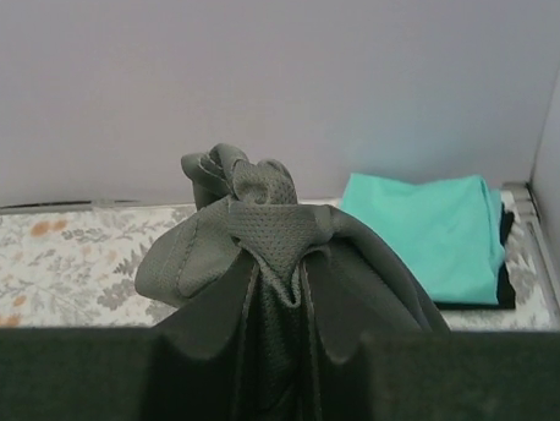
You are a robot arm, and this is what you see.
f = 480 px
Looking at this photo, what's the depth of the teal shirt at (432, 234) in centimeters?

69.0 centimetres

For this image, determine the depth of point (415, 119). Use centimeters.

72.4 centimetres

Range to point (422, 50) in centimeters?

63.5 centimetres

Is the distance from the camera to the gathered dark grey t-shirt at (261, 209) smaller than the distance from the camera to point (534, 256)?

yes

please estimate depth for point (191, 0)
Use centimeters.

61.8 centimetres

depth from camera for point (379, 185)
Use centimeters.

77.7 centimetres

